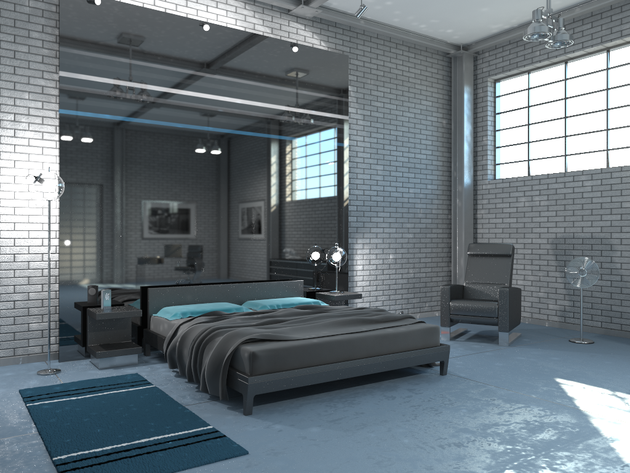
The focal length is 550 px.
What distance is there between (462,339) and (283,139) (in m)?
3.12

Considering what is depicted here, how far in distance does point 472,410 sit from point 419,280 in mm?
4275

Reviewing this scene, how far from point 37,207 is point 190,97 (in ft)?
6.18

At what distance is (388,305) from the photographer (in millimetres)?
7575

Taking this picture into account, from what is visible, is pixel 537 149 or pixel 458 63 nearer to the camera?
pixel 537 149

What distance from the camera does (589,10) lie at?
653 cm

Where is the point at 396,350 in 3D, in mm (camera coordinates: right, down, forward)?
(648, 908, 4339)

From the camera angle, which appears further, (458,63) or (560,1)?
(458,63)

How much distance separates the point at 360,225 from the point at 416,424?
4.08m

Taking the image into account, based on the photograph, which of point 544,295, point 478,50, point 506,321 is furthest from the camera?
point 478,50

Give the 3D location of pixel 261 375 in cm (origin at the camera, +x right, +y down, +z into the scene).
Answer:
(-36, 92, 360)

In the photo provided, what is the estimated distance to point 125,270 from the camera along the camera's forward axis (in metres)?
5.43

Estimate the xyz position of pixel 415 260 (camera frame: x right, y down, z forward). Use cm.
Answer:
(145, 34, 787)

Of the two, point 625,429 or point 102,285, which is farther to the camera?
point 102,285

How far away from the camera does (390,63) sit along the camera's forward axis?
7.60m

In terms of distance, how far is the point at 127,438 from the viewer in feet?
10.3

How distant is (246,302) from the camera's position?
5896 mm

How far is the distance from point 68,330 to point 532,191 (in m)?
5.92

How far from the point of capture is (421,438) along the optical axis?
318 centimetres

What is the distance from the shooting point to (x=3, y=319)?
496 centimetres

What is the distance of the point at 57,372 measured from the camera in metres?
4.71

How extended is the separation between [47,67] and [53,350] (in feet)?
8.79

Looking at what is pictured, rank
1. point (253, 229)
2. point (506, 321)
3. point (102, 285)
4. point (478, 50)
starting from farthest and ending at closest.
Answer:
point (478, 50)
point (253, 229)
point (506, 321)
point (102, 285)
